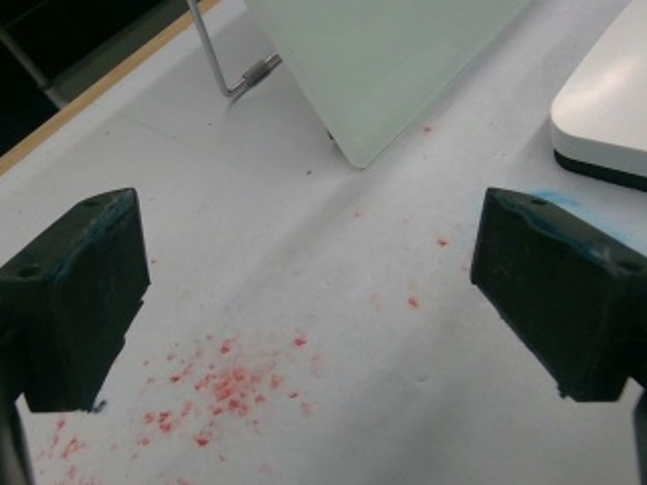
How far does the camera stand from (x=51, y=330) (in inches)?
2.58

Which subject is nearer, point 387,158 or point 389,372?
point 389,372

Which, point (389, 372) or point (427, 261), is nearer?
point (389, 372)

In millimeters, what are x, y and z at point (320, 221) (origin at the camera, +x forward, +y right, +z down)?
(209, -2, -10)

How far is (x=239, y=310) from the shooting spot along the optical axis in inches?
7.51

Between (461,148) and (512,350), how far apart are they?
101 millimetres

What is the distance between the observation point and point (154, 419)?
16.9cm

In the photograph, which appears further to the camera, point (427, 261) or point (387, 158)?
point (387, 158)

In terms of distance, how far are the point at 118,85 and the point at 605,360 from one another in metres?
0.432

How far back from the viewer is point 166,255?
227 millimetres

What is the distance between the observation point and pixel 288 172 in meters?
0.238

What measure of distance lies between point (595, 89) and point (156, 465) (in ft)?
0.716

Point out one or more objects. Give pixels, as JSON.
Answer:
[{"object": "eraser", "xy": [643, 112]}]

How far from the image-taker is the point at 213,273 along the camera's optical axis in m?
0.209

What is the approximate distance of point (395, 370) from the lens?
0.154m

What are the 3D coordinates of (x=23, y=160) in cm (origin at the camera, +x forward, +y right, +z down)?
(36.2, -26.3, -7.2)

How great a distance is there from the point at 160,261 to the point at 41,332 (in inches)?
6.49

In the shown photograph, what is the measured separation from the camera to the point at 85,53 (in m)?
1.470
